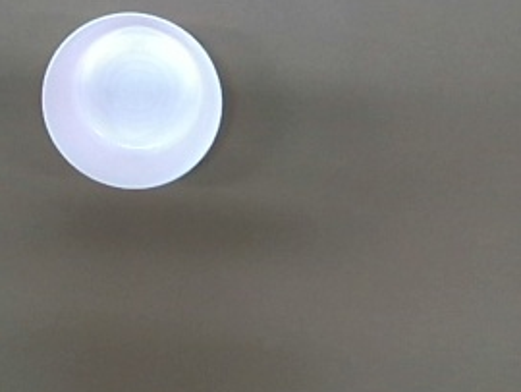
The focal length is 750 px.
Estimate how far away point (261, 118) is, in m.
0.55
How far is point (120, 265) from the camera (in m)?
0.58
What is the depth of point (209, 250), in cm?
57.7
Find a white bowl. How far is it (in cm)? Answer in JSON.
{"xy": [130, 82], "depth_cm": 53.6}
